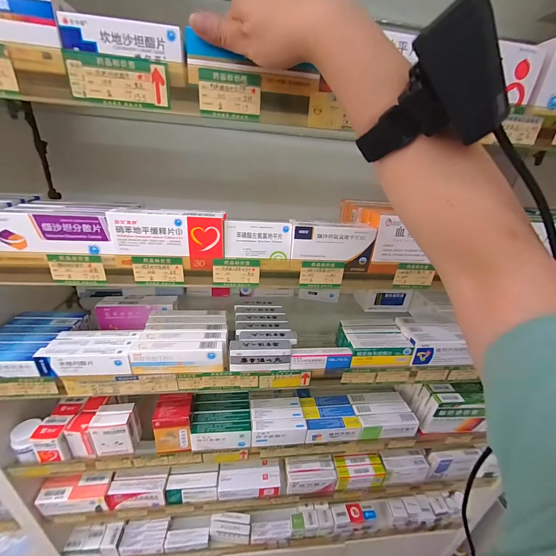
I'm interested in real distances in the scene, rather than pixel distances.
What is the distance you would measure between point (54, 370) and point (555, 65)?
2.415 feet

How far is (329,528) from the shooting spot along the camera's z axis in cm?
69.3

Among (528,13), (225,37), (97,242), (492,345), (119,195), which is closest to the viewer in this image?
(492,345)

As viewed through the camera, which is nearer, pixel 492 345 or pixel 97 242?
pixel 492 345

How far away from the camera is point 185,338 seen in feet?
1.35

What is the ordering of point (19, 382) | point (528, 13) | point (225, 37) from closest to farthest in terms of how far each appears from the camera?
point (225, 37), point (19, 382), point (528, 13)

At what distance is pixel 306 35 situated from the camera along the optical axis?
19.1cm

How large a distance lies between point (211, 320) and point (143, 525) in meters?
0.63

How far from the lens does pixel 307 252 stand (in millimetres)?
345

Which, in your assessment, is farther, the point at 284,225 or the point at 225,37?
the point at 284,225

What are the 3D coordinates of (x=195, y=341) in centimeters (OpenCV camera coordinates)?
(-12.8, 9.8, 40.7)

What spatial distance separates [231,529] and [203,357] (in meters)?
0.58

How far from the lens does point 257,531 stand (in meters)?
0.68

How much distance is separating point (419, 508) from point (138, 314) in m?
0.92

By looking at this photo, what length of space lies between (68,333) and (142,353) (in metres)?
0.14

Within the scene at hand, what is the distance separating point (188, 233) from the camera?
0.32m

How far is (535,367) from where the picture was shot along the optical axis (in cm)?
16.8

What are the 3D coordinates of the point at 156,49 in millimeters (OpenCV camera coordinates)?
(-112, -211, 243)

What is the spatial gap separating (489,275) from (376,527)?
2.910ft

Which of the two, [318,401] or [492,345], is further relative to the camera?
[318,401]

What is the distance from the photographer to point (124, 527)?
2.137 ft

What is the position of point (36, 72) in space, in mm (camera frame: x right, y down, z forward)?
(-221, -189, 241)

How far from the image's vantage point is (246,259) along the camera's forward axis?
1.118 feet
